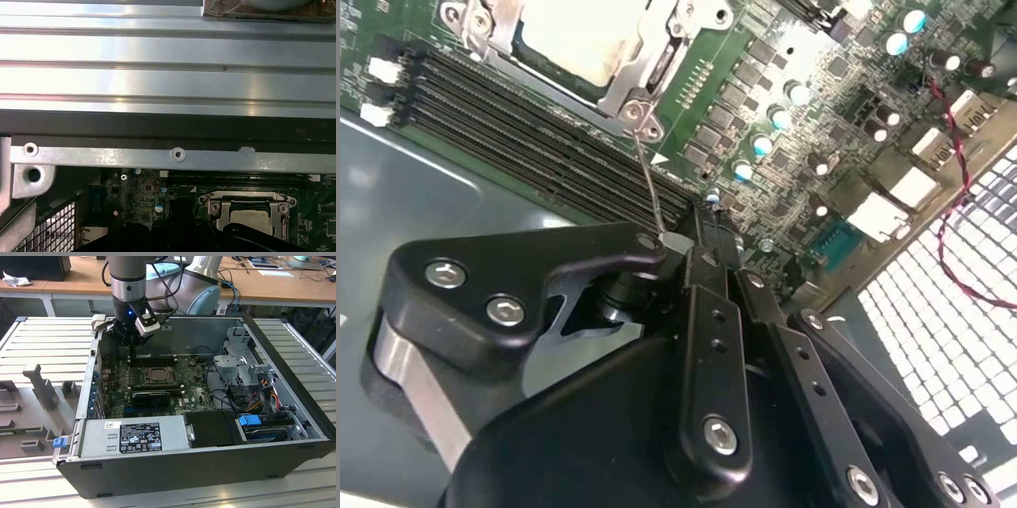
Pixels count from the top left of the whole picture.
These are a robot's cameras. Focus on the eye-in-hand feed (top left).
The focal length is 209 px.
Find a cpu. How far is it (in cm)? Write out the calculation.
Position in the image: (247, 219)
Endpoints: (231, 212), (271, 224)
Size in pixels = √((271 - 231)² + (224 - 212)²) = 42 px
Physical size ≈ 4.2 cm
Distance = focal length · physical size / size in pixels = 209 · 4.2 / 42 = 20.9 cm
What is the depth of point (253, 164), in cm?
6.9
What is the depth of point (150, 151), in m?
0.069
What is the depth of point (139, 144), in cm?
6.9
